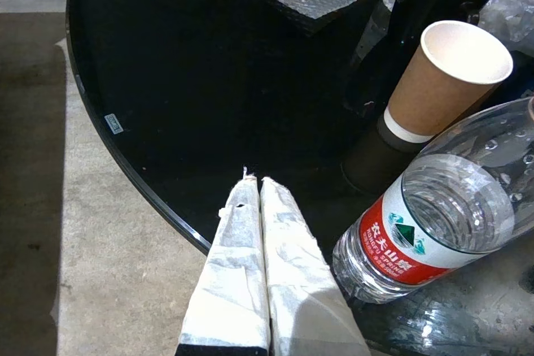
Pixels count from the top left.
- Determine the 3D coordinates of the paper cup in the camera frame, defined as x forward, y left, z up, and express them in mm.
= (327, -218, 134)
